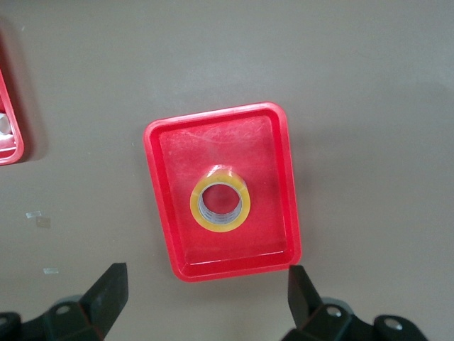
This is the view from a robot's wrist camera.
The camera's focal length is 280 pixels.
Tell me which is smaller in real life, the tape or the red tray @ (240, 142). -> tape
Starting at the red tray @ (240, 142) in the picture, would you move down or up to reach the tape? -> down
